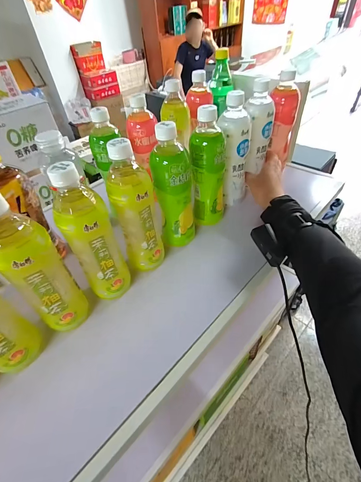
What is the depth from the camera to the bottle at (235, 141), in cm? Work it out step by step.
Edges: (230, 90), (241, 199)
True size across the line of sight: about 21.3 cm
Size in pixels = sqrt((241 - 230)^2 + (199 - 90)^2) = 110 px
Focal length: about 250 px
Depth = focal length * true size / size in pixels = 250 * 21.3 / 110 = 48.4 cm
